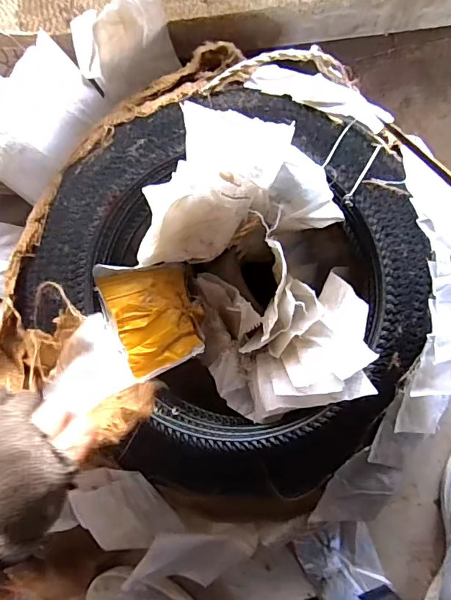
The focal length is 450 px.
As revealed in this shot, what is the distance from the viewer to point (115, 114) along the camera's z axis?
1.640 feet

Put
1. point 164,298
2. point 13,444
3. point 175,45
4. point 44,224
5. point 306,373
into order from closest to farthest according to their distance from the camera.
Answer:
1. point 13,444
2. point 306,373
3. point 164,298
4. point 44,224
5. point 175,45

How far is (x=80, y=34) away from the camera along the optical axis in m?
0.453

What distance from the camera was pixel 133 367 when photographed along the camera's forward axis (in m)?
0.419

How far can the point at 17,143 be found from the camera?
0.540 m

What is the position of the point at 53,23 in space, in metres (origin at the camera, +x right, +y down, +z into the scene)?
(-0.206, -0.332, 0.537)

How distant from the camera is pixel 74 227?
0.439 m

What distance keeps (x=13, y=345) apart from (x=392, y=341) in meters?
0.395

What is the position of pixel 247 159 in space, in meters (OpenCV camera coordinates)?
(0.020, -0.124, 0.395)

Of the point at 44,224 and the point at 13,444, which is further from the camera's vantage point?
the point at 44,224

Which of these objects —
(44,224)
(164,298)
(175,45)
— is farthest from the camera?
(175,45)

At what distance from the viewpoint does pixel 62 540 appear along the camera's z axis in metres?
0.539

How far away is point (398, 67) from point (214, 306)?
0.407 m

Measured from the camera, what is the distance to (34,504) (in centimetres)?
27.0

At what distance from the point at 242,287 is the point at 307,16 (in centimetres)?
33.5

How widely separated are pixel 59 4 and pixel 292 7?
0.275 meters

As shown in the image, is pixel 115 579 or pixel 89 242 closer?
pixel 89 242

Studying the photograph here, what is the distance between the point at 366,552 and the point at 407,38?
2.164 ft

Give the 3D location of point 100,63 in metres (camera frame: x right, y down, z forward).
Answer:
(-0.139, -0.262, 0.497)

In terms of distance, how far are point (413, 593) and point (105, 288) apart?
0.524m

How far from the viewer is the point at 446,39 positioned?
581 millimetres

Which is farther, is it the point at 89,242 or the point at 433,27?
the point at 433,27

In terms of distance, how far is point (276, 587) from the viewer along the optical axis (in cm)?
56.7
